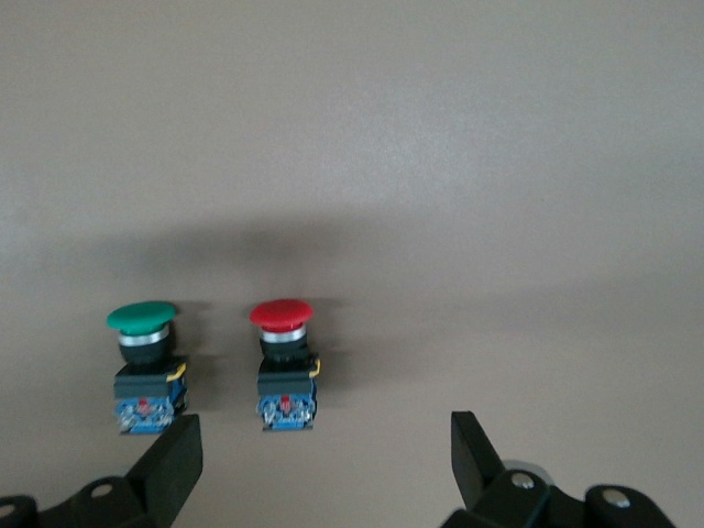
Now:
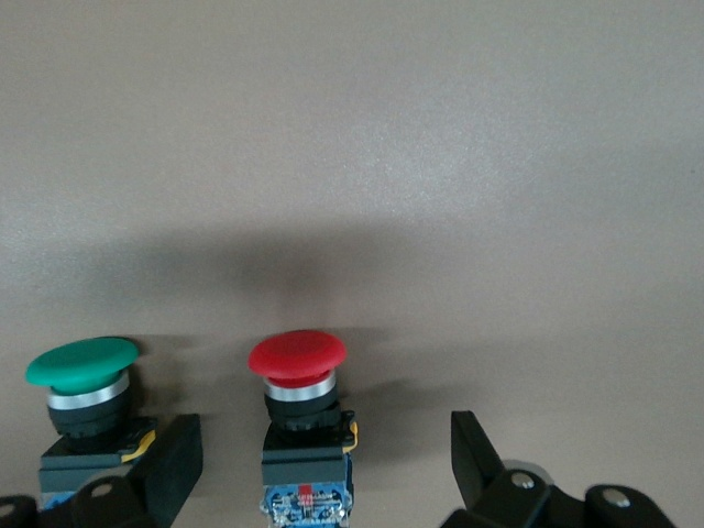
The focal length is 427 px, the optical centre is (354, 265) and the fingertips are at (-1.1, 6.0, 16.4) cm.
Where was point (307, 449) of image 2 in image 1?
[287, 373]
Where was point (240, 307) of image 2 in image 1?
[244, 282]
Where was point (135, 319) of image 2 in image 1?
[171, 290]
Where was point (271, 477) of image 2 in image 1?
[263, 391]
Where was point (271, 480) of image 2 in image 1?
[263, 392]
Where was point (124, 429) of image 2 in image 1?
[166, 361]
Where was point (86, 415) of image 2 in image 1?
[143, 350]
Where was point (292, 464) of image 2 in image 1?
[276, 383]
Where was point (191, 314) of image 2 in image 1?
[210, 286]
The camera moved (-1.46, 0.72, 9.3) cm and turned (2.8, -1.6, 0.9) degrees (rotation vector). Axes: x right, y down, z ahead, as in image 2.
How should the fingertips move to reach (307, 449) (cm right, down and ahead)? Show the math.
In image 1: (287, 373)
Lens distortion: small
With the camera's turn undone = (287, 373) rotated by (-2.8, 1.6, -0.9) degrees = (300, 396)
Shift in y = 396 - 449 = -53 px
Pixels from centre = 396 - 265 = 131 px
Depth = (focal length * move down - pixels from centre * move ahead) / shift = (427 * 0.72 - 131 * 9.3) / (-53) = (307.44 - 1218.3) / (-53) = -910.86 / (-53) = 17.2 cm
Right of the camera = (x - centre x) * depth / focal length = (307 - 354) * 17.2 / 427 = -1.9 cm
Down from the camera = (y - centre y) * depth / focal length = (449 - 265) * 17.2 / 427 = 7.4 cm
Offset = (right, down, depth) - fingertips = (-1.9, 7.4, 17.2) - (-1.1, 6.0, 16.4) = (-0.8, 1.4, 0.8) cm
Would closing now pinch that exact spot? maybe
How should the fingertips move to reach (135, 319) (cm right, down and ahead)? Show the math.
In image 1: (171, 290)
Lens distortion: small
With the camera's turn undone = (171, 290) rotated by (-2.8, 1.6, -0.9) degrees = (185, 313)
Shift in x = 185 - 135 = 50 px
Pixels from centre = 185 - 354 = -169 px
Depth = (focal length * move right - pixels from centre * move ahead) / shift = (427 * (-1.46) - (-169) * 9.3) / 50 = (-623.42 - (-1571.7)) / 50 = 948.28 / 50 = 19.0 cm
Right of the camera = (x - centre x) * depth / focal length = (135 - 354) * 19.0 / 427 = -9.7 cm
Down from the camera = (y - centre y) * depth / focal length = (319 - 265) * 19.0 / 427 = 2.4 cm
Offset = (right, down, depth) - fingertips = (-9.7, 2.4, 19.0) - (-1.1, 6.0, 16.4) = (-8.6, -3.6, 2.6) cm
Would closing now pinch that exact spot? no
